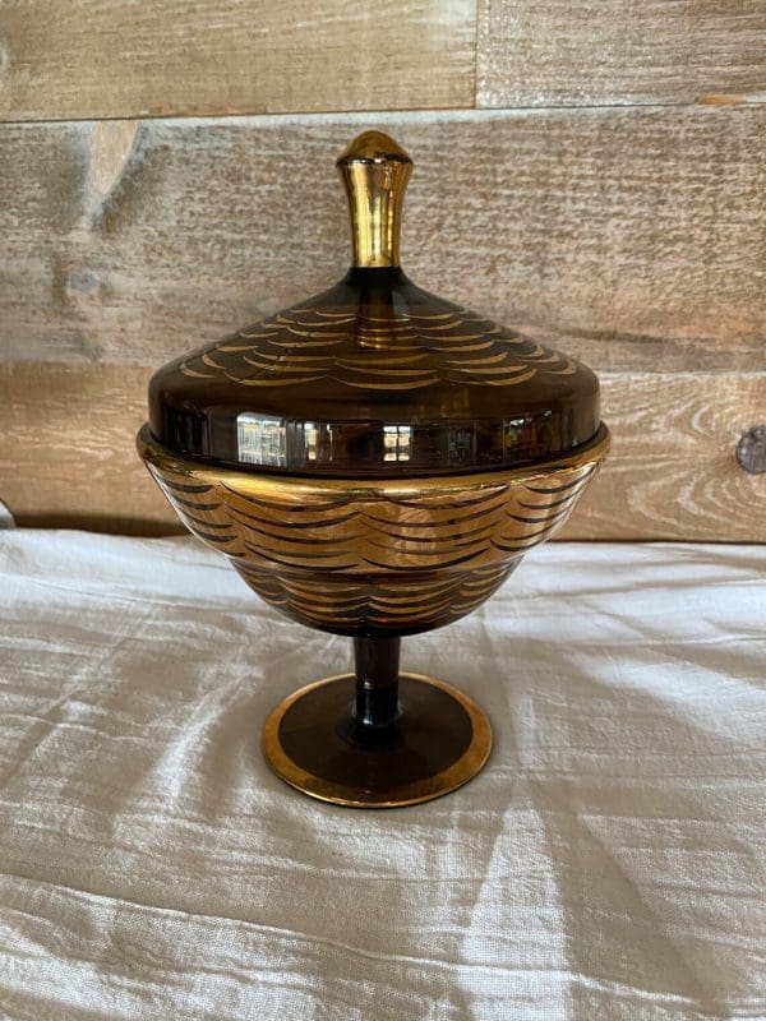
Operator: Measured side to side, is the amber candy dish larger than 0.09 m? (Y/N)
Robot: Y
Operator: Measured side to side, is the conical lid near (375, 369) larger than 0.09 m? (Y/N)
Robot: Y
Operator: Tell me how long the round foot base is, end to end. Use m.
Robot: 0.087 m
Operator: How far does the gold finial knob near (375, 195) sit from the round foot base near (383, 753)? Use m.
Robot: 0.206 m
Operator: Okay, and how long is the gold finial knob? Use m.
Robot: 0.045 m
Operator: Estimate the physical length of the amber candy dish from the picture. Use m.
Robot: 0.214 m
